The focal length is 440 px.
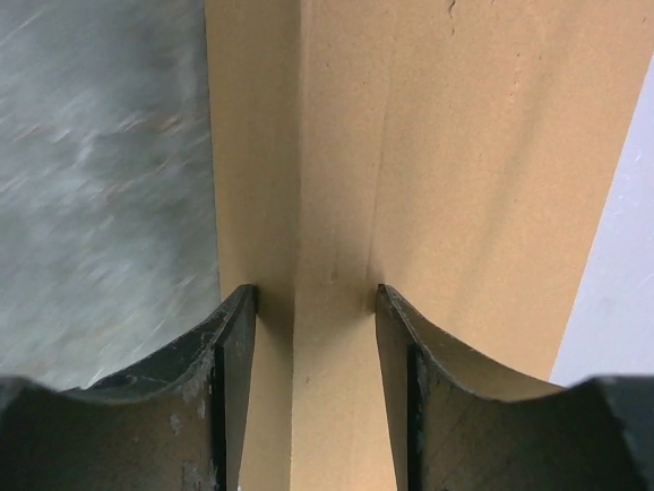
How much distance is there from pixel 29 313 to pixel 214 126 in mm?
85

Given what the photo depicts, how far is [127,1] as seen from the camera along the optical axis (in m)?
0.12

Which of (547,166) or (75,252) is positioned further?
(547,166)

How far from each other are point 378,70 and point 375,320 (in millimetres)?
77

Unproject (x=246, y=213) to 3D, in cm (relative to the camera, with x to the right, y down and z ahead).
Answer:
(-2.5, -1.0, 13.8)

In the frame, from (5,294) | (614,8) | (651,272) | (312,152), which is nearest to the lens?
(312,152)

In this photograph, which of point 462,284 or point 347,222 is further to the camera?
point 462,284

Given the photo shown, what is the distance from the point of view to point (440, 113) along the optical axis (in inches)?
5.14

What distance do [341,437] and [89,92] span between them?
5.36 inches

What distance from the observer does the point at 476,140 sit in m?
0.14

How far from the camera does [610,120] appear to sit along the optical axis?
193 mm

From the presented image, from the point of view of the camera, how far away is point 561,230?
20.1cm

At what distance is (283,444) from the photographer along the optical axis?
0.15m

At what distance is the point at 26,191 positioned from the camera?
12.7cm

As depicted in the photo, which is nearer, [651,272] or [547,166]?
[547,166]

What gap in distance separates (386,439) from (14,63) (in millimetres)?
173

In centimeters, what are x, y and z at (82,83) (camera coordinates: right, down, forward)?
(-7.1, -4.7, 12.5)

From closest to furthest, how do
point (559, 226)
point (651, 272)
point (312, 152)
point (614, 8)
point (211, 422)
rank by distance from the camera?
point (211, 422) → point (312, 152) → point (614, 8) → point (559, 226) → point (651, 272)

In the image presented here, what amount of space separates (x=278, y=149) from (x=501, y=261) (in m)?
0.11

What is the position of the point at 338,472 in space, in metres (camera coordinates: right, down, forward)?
(0.004, 0.082, 0.160)

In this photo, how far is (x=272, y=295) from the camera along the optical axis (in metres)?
0.13

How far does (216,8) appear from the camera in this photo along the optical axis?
5.01 inches

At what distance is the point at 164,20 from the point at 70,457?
0.421 ft
